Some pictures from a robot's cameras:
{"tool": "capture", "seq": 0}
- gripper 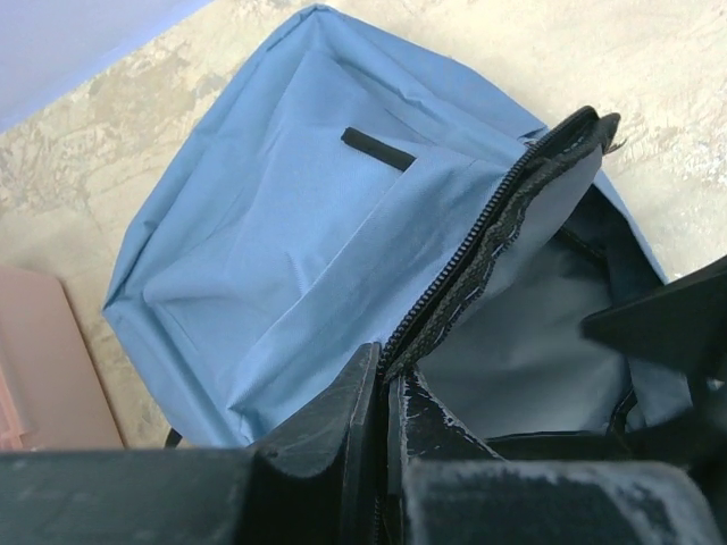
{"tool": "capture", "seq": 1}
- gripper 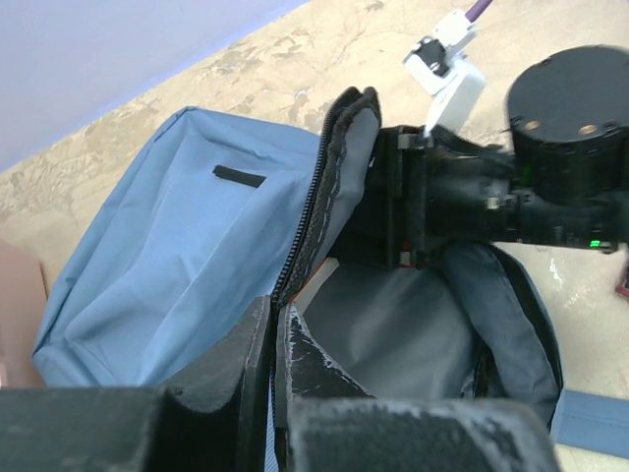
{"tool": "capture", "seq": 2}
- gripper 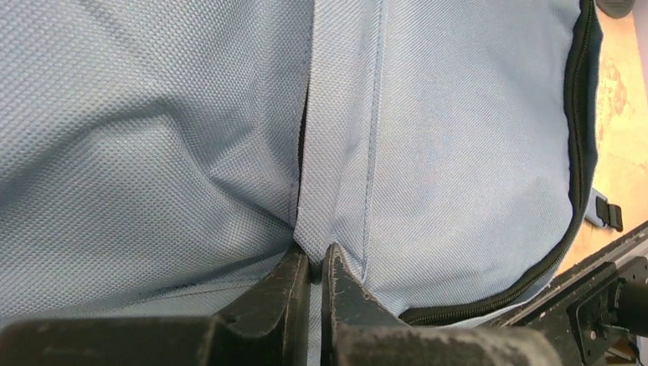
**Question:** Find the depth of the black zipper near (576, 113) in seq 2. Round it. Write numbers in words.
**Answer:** Twenty-five centimetres.

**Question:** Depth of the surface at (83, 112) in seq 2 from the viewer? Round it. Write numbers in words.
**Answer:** Ten centimetres.

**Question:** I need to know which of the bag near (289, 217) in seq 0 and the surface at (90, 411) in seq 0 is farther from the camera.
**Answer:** The surface at (90, 411) in seq 0.

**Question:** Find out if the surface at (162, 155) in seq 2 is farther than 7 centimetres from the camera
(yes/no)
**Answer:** Yes.

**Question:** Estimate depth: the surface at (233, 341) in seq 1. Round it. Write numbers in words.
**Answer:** Ten centimetres.

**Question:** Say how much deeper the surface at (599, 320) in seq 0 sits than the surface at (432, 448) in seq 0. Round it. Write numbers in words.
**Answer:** Sixteen centimetres.

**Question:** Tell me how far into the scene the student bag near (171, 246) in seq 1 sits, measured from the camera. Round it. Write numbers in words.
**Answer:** Thirty-eight centimetres.

